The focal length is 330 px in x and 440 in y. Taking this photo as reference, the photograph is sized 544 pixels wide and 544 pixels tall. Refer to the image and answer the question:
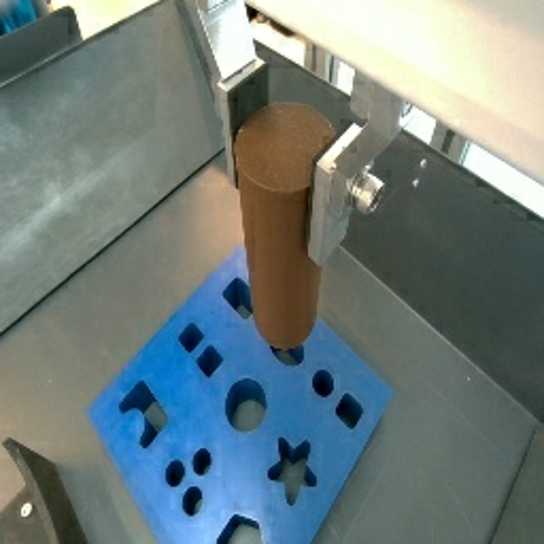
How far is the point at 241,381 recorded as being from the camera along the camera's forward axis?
0.354m

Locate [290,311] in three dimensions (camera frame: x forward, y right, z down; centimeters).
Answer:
(16.3, 1.2, 1.5)

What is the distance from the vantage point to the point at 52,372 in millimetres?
415

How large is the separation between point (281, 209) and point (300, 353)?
0.282 metres

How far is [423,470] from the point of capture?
0.351m

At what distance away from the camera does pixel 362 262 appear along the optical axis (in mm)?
471

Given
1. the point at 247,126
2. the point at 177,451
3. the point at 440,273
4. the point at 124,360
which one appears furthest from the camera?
the point at 124,360

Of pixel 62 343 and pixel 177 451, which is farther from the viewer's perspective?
pixel 62 343

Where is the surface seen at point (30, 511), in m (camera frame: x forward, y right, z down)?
(0.344, -0.246, 0.188)

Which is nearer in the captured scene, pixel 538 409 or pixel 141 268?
pixel 538 409

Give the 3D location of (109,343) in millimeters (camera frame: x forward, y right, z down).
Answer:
(430, -204, 70)

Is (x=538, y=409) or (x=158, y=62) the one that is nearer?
(x=538, y=409)

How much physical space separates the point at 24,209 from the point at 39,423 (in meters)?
0.220

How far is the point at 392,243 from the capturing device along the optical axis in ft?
1.378

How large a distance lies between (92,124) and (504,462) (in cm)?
62.4

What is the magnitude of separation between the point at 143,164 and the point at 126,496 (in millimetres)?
358

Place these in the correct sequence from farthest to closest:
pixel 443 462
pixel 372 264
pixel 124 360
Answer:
pixel 372 264 → pixel 124 360 → pixel 443 462

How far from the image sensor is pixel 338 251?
1.590 ft

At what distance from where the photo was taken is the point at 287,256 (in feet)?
0.446

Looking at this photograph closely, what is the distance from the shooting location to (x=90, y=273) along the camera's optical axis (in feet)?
1.582

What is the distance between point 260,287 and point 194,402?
0.219 metres

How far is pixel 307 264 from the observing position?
14.3cm

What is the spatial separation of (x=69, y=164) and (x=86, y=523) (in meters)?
0.358
